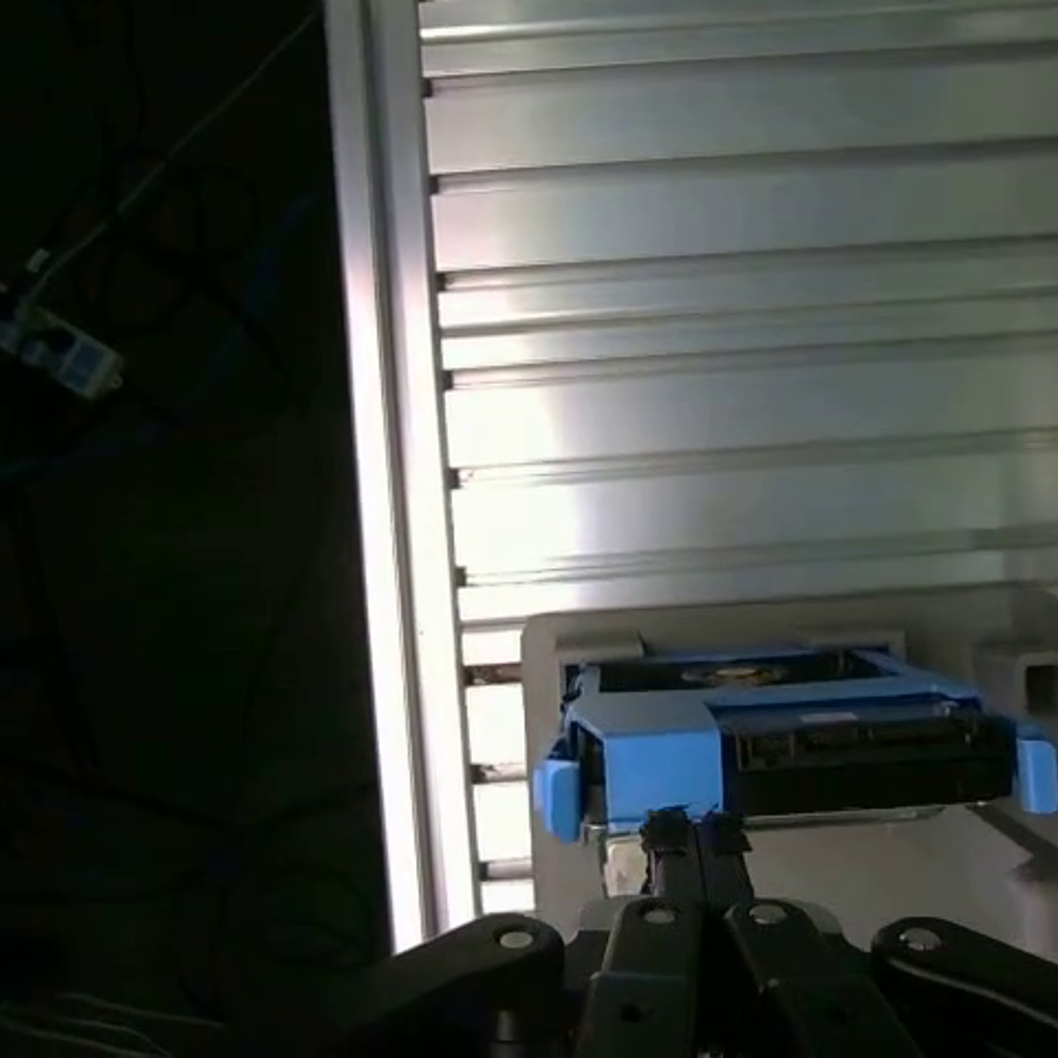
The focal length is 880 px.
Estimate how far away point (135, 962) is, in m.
1.15
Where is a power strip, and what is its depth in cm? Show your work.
Pixel: (36, 336)
Edges: (22, 362), (51, 313)
Apparent span = √((51 - 22)² + (362 - 313)²) = 57 px
Actual span ≈ 7.3 cm
Depth = focal length × actual span / apparent span = 880 × 7.3 / 57 = 112.7 cm
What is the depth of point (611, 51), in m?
0.35
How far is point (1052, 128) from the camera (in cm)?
35.3
